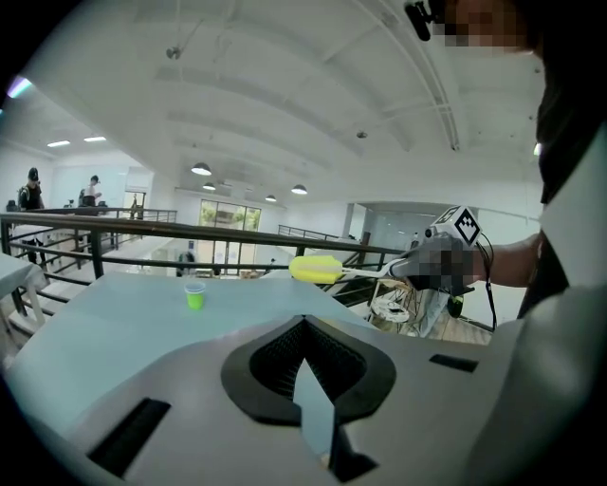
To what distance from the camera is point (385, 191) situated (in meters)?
3.551

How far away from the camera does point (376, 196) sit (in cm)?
378.6

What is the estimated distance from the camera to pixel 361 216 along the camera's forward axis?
5.056 metres

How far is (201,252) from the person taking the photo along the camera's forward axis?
19.280 ft

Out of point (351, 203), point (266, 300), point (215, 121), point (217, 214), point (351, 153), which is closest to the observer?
point (266, 300)

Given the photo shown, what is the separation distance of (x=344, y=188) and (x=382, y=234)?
7.001 feet

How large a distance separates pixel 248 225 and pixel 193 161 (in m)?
3.436

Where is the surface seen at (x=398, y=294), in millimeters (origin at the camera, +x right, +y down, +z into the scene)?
(1265, 672, 1619)

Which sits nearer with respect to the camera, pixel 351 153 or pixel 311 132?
pixel 311 132

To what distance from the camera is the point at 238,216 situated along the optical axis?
6.039 metres

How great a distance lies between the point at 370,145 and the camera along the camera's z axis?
3297mm

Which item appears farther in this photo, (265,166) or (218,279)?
(265,166)

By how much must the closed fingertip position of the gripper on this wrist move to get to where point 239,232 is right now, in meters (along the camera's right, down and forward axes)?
(-0.399, -0.125, 0.737)

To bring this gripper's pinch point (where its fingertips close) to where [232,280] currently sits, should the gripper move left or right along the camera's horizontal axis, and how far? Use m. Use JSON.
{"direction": "left", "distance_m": 0.398}

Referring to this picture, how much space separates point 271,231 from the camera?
20.841 feet

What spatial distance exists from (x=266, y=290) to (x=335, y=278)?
0.582 metres

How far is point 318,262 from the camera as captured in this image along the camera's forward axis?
0.238 meters

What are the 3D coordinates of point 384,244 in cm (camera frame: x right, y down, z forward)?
(289.9, 2.8, 466.2)

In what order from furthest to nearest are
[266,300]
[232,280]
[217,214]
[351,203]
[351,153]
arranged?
[217,214] → [351,203] → [351,153] → [232,280] → [266,300]

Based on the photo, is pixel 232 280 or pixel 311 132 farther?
pixel 311 132

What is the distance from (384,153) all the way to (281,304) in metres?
4.720

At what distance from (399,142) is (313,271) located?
4.291 m

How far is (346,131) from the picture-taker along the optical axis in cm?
300.3

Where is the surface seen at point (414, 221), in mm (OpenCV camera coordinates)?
(3700, -726, 3988)

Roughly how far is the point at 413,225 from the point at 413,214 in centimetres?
38.9

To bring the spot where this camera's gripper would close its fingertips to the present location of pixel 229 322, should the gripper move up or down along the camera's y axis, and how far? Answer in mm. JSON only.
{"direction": "down", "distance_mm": 219}

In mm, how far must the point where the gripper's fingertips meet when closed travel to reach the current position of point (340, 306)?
669
